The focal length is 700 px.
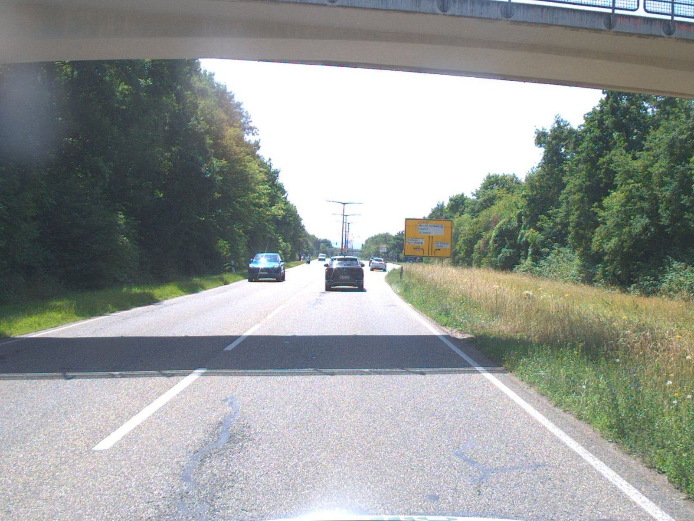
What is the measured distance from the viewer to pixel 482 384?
8.44 meters

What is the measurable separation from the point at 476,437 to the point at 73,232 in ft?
77.2

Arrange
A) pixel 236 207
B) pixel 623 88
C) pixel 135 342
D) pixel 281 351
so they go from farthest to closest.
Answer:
pixel 236 207, pixel 623 88, pixel 135 342, pixel 281 351

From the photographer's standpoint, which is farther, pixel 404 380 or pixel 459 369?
pixel 459 369

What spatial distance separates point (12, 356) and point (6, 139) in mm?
14772

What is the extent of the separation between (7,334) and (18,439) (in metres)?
8.01

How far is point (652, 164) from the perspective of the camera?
128 feet

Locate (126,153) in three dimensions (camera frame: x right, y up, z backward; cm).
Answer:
(-968, 446, -3095)

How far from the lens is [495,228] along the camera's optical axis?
7726cm

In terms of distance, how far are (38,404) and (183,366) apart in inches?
107

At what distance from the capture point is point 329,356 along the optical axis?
10.7m

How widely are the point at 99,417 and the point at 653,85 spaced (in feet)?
46.4

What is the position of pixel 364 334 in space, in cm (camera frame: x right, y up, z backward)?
(36, -140, -1403)

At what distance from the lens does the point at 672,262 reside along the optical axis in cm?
3845

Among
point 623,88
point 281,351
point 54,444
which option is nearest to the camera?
point 54,444

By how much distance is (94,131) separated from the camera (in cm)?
2949

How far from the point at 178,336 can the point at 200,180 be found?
2819cm

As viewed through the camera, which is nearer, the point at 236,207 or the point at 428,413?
the point at 428,413

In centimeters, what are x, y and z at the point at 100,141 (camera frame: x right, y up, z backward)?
(-1062, 488, -3046)

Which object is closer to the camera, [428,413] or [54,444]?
[54,444]

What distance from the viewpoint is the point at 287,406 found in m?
7.23

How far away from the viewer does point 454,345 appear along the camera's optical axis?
12.2m

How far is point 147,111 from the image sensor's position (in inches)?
1386
